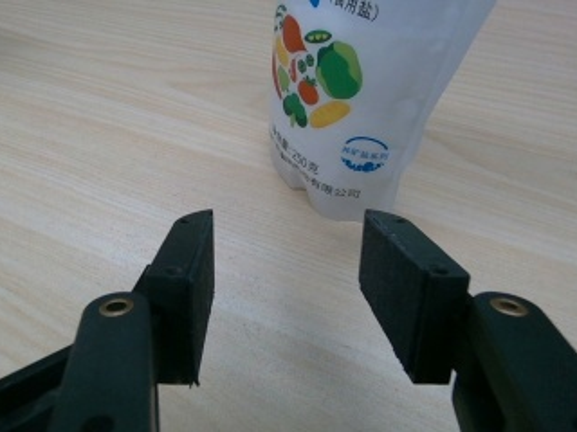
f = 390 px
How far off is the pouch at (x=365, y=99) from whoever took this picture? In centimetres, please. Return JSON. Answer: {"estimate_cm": 13.7}
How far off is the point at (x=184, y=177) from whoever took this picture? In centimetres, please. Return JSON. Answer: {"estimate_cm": 20.1}
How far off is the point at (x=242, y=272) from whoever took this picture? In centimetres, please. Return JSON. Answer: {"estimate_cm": 16.7}
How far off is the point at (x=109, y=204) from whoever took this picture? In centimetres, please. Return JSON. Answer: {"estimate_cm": 18.6}
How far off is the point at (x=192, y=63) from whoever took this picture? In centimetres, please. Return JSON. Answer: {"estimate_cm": 27.8}
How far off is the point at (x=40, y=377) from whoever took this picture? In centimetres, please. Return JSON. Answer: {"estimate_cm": 6.0}
